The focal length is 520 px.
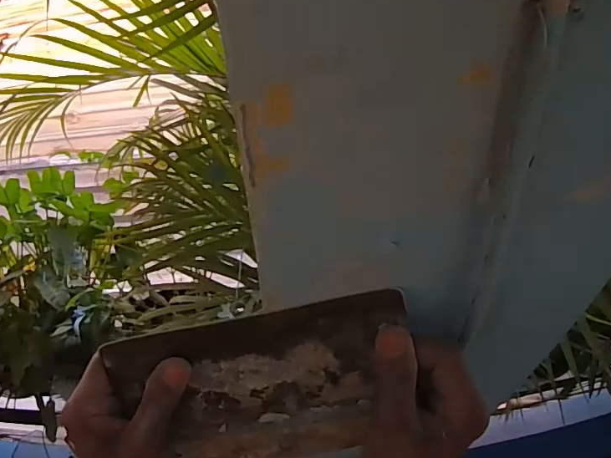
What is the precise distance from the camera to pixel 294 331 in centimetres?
30.8

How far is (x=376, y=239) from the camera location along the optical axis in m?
0.261

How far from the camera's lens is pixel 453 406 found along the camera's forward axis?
11.30 inches

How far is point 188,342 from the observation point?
30.9 centimetres

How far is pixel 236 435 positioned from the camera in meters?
0.322

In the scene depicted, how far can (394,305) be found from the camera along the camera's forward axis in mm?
304

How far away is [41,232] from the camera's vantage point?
3.239 ft

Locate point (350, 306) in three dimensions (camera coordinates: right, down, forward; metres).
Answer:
(0.027, 0.046, 0.303)

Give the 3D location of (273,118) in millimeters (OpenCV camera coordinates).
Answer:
(-12, -42, 192)

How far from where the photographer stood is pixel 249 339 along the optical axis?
0.308 m

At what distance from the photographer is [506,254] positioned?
0.277 metres
